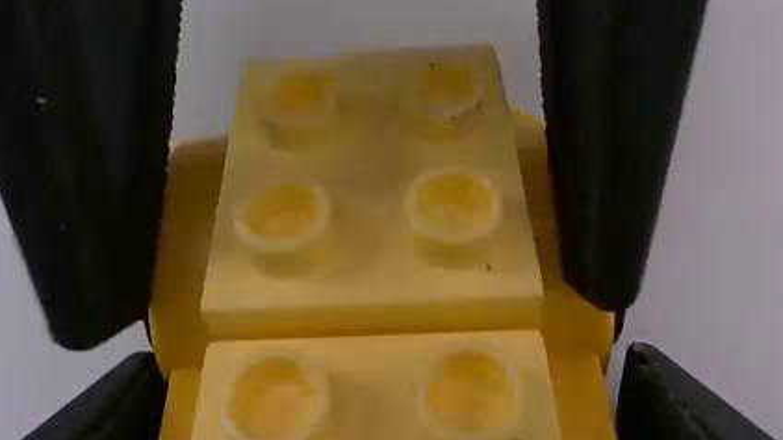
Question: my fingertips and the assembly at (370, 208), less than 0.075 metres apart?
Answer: Yes

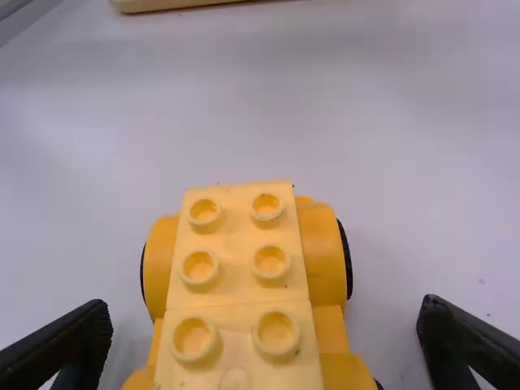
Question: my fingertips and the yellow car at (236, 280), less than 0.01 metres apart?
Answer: No

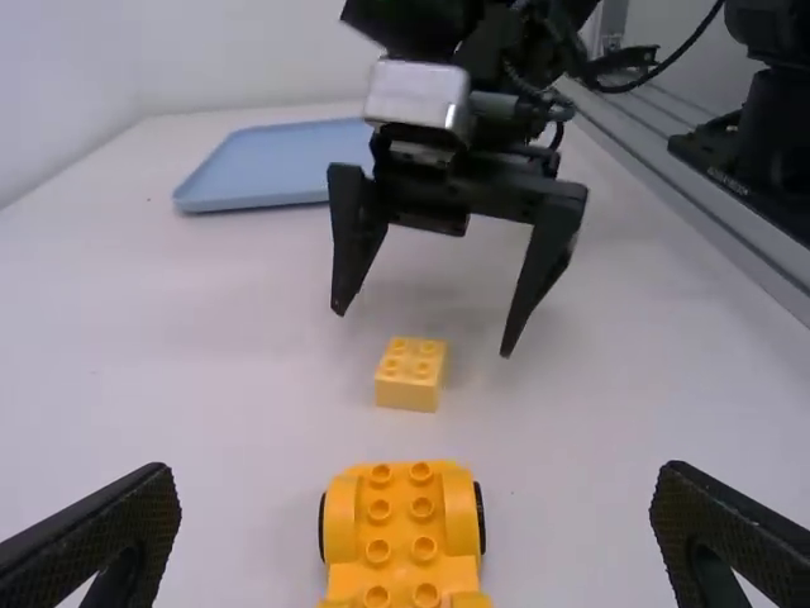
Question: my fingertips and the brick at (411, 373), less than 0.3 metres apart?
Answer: Yes

